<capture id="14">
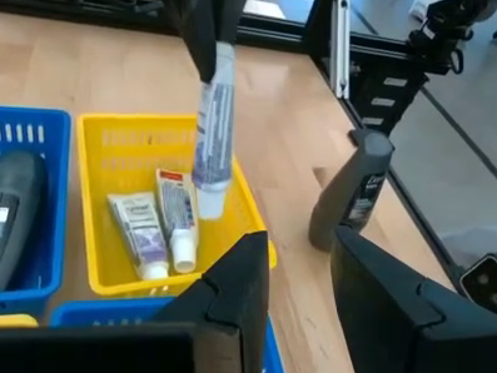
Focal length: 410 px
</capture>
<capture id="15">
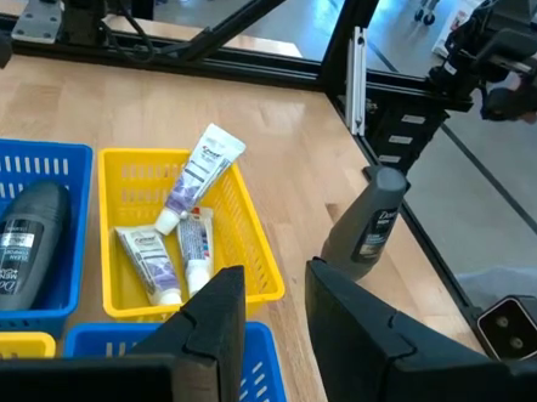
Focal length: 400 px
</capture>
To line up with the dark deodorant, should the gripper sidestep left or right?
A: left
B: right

A

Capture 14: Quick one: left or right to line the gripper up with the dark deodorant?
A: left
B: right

B

